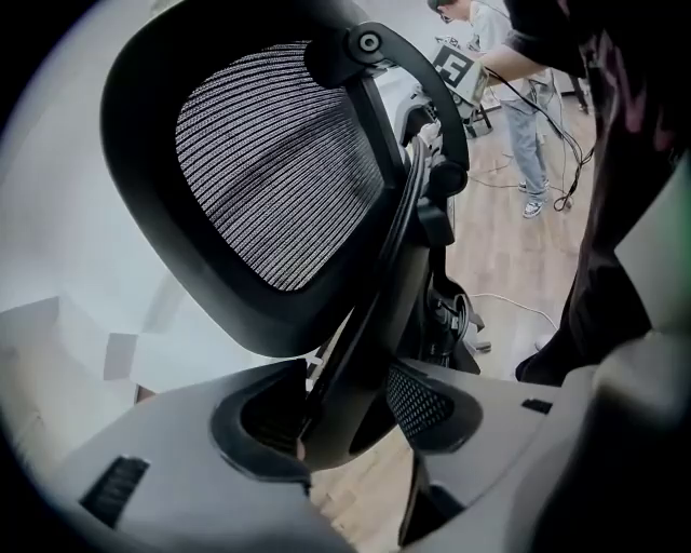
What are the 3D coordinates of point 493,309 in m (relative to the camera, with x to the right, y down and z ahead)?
(0.874, 0.198, 0.763)

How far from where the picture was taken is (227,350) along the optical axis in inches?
41.98

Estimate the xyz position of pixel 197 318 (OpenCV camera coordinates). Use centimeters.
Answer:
(-110.2, 31.0, 93.2)

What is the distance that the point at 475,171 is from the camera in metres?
1.371

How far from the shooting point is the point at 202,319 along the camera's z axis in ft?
3.140

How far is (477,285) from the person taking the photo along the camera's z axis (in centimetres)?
90.6

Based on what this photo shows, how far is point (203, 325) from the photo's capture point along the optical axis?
96.2cm

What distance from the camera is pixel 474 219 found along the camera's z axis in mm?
1146

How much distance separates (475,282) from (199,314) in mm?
1965

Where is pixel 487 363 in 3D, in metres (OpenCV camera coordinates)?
(0.743, 0.462, 0.639)

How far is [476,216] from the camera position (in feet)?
3.745

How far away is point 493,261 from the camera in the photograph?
88.6cm

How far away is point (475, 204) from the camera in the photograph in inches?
47.24

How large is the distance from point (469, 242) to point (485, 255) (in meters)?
0.185
